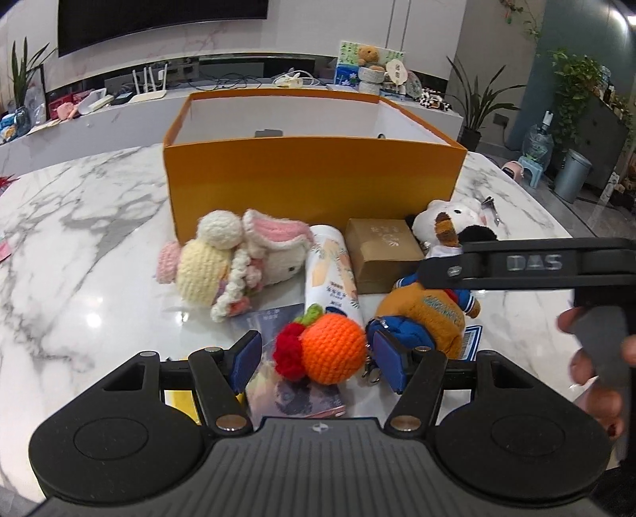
Camera distance of point (301, 66), in m? Leave out the unit.
1.217
Please report the distance between the lens and point (385, 237). Measure in m. Leave out the unit.
0.223
What's the distance to point (325, 130) from the camera position, in m? Leave out the unit.
0.367
Depth to point (504, 128), please. Measure in m. Leave out the unit.
1.580
Seen from the camera, which is farther off, point (482, 38) or point (258, 383)?
point (482, 38)
